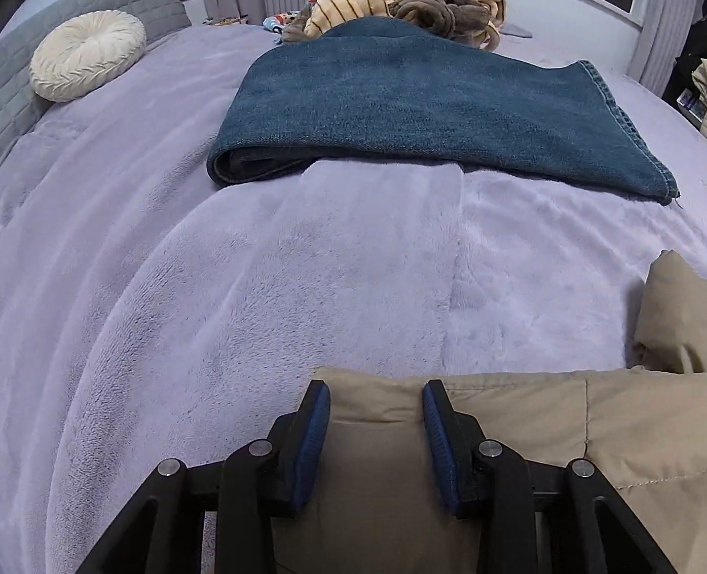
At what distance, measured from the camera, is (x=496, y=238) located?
0.15 metres

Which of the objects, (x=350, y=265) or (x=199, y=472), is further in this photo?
(x=350, y=265)

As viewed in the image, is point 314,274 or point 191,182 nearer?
point 314,274

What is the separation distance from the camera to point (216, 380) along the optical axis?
0.355 feet

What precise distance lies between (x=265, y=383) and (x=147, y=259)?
9.0 centimetres

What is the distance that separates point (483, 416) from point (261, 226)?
13.3 centimetres

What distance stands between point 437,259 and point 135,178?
215 mm

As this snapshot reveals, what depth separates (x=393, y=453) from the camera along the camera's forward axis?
90 millimetres

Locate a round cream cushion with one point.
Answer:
(86, 54)

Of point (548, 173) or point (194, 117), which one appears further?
point (194, 117)

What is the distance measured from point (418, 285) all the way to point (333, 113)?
0.14 metres

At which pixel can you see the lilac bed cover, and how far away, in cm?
(220,293), 13.2 cm

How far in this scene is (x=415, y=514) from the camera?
75mm

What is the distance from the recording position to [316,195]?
15.6cm

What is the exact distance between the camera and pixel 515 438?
0.09 metres

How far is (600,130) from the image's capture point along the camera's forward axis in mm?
186

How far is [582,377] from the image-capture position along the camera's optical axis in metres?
0.10

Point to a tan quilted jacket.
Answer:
(626, 444)

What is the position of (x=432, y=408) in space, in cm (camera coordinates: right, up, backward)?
(2.4, -3.7, -8.9)

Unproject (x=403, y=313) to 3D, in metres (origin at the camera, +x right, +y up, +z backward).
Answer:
(0.020, -0.011, -0.126)
